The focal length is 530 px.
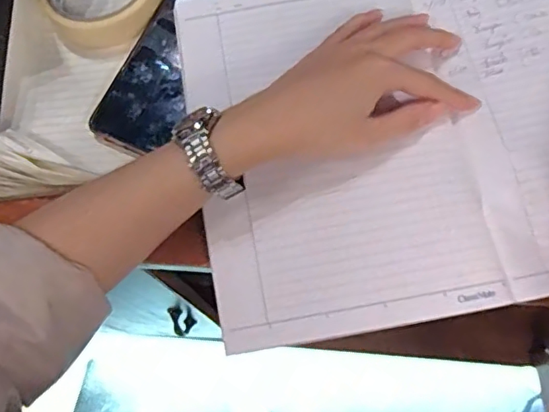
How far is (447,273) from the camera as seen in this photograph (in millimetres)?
324

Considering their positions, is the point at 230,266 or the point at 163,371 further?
the point at 163,371

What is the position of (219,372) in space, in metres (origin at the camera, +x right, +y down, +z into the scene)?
(-0.129, 0.385, 1.316)

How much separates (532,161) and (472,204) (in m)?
0.050

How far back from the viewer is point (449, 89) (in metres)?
0.336

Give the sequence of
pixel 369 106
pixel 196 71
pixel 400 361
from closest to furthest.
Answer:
pixel 369 106 < pixel 196 71 < pixel 400 361

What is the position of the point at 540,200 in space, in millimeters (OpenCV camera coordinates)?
(166, -5, 335)

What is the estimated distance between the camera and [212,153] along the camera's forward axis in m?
0.301

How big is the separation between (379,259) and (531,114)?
0.140 m

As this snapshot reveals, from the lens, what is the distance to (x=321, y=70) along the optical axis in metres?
0.312

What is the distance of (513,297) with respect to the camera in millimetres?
321

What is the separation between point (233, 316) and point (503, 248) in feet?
0.550

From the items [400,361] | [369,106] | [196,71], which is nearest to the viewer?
[369,106]

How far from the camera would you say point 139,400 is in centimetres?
128.6

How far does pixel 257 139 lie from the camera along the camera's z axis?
306 mm

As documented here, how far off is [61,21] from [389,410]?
1.139 metres

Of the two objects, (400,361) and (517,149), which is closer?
(517,149)

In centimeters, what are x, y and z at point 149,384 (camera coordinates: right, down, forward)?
(-29.0, 40.6, 129.4)

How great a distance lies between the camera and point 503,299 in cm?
31.9

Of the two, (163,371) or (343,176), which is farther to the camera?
(163,371)

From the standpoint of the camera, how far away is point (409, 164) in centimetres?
34.0

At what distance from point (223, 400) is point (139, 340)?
0.237 meters

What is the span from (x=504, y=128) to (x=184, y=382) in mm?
1121
